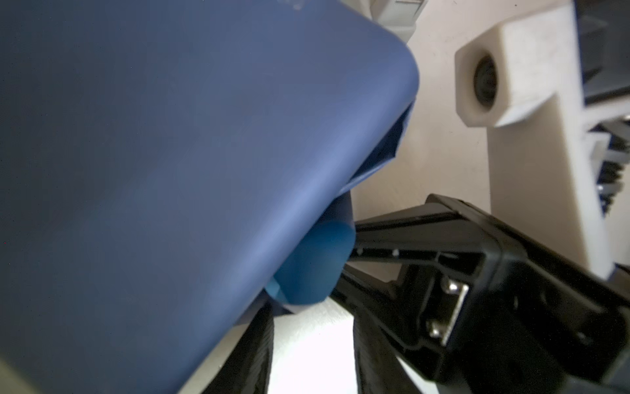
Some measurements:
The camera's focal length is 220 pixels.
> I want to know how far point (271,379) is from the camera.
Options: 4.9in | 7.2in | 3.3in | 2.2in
4.9in
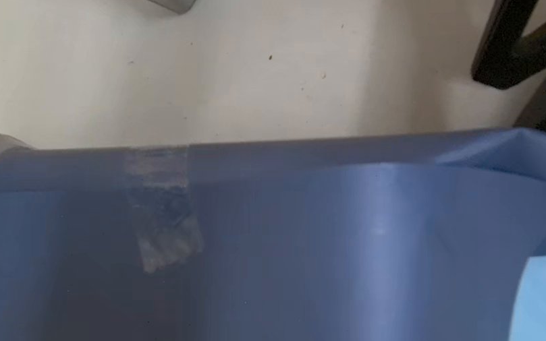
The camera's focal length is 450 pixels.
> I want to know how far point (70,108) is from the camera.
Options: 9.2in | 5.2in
9.2in
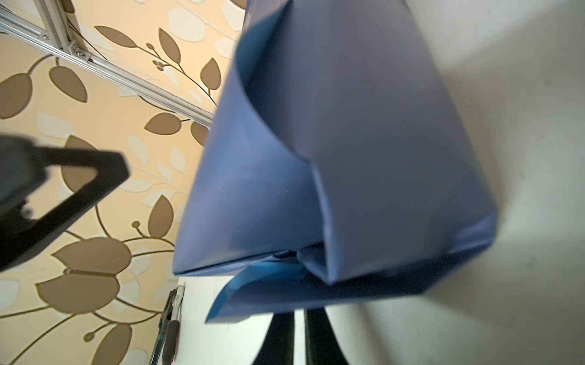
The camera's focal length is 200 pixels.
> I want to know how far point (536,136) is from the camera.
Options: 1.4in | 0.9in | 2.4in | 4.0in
2.4in
